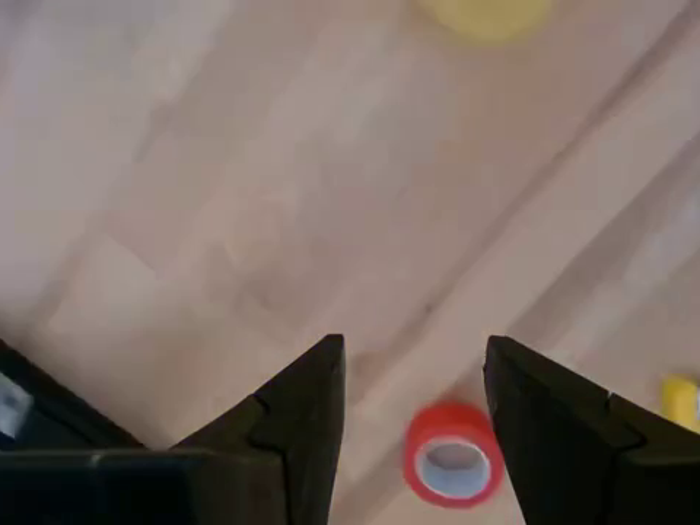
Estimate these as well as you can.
sideways alignment to the red tape roll at pixel <454, 460>: Right by 45 mm.
the red tape roll at pixel <454, 460> forward distance from tips along the tool axis: 148 mm.
vertical error from the gripper's centerline to the red tape roll at pixel <454, 460>, wrist view: Down by 165 mm.
